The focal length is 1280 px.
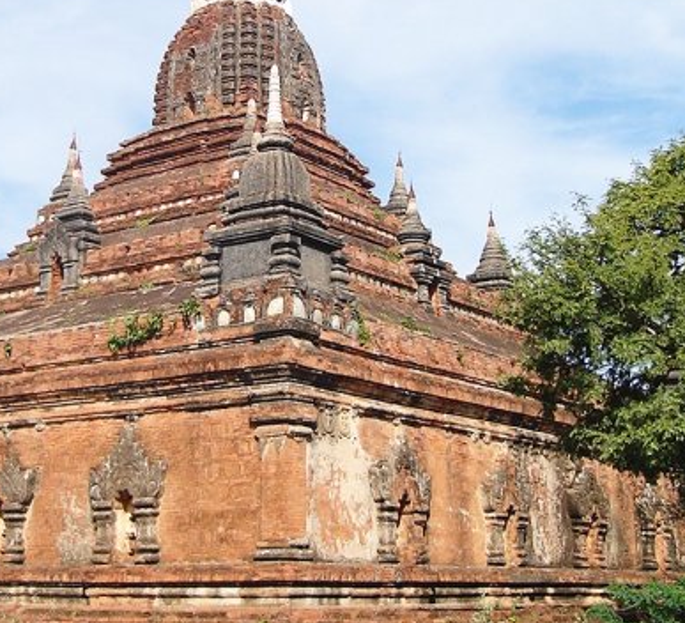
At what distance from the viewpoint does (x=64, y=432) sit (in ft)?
60.5

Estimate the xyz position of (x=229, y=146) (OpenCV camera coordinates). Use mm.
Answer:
(-2243, -3279, 25277)

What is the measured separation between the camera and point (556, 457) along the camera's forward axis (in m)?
22.8

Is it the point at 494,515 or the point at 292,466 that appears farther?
the point at 494,515

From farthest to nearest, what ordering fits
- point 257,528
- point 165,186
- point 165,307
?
point 165,186 → point 165,307 → point 257,528

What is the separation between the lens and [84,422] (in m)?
18.2

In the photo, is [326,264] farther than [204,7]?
No

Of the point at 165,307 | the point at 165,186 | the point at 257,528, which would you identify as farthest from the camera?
the point at 165,186

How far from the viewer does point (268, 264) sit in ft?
58.6

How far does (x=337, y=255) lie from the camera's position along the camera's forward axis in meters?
19.0

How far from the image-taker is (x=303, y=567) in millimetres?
15615

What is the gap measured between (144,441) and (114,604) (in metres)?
2.18

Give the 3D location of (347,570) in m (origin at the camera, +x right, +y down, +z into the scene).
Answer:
(0.06, 3.21, 16.07)

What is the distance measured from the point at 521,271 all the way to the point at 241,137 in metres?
7.69

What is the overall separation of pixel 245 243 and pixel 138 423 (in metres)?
2.98

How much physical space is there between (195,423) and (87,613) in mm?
2794

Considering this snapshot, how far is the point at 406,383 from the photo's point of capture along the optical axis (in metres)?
18.5

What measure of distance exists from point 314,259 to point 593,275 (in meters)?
3.95

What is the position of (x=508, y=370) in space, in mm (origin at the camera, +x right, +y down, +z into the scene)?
(2805, 997, 21885)

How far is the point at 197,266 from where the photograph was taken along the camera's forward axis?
20964 millimetres

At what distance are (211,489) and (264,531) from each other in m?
1.04

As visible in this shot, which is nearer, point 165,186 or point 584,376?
point 584,376

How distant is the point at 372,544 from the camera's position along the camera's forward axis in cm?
1766
